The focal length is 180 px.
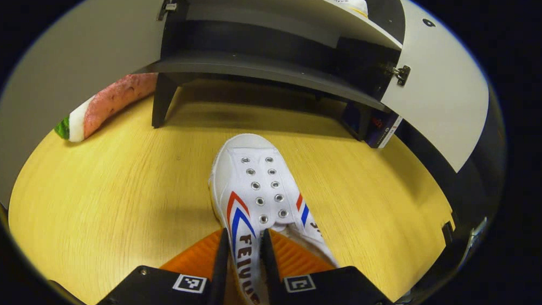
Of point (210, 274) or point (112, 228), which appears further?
point (112, 228)

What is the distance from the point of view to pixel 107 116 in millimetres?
208

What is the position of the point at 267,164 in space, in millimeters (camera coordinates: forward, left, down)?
(193, 3, 15)

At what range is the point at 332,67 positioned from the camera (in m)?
0.488

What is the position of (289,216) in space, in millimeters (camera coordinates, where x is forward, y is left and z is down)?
(154, -20, 68)

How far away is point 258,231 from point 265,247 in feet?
0.069

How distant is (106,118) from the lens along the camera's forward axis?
0.230m

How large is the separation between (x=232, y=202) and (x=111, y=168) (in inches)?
7.46

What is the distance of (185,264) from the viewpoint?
75 mm

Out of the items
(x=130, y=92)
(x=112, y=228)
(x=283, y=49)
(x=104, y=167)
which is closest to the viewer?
(x=112, y=228)

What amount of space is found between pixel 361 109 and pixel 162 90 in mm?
408

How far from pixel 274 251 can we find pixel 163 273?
7.4cm

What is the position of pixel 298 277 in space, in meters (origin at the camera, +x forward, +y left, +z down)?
(0.066, -0.018, 0.071)

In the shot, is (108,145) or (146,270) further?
(108,145)

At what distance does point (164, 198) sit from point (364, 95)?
409mm

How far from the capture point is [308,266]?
3.30 inches

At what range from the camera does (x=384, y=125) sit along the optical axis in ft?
1.133

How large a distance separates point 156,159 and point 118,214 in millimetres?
107

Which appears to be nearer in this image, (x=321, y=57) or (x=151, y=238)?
(x=151, y=238)

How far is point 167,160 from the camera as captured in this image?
21.0 centimetres

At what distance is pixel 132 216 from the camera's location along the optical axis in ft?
0.437

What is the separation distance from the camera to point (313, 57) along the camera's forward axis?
0.466 m

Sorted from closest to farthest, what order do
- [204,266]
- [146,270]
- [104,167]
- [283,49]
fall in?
[146,270]
[204,266]
[104,167]
[283,49]
